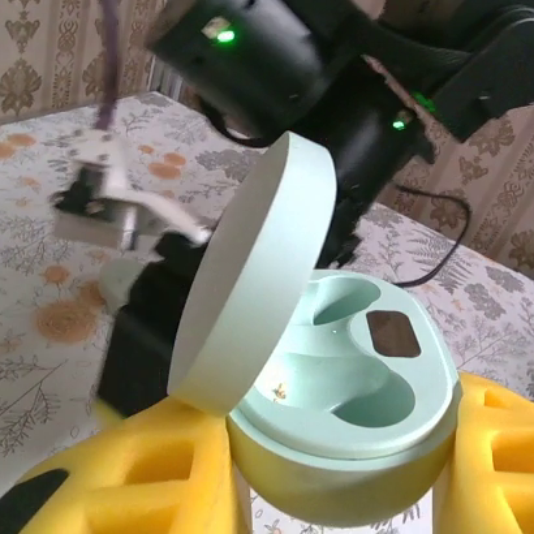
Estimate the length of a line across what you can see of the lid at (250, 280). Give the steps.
Physical size: about 4.2 cm
Opposite edges: (194, 406), (312, 142)
Size in pixels = sqrt((312 - 194)^2 + (406 - 142)^2) = 289 px
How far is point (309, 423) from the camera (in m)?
0.07
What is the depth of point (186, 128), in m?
0.76
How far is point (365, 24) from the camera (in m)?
0.20
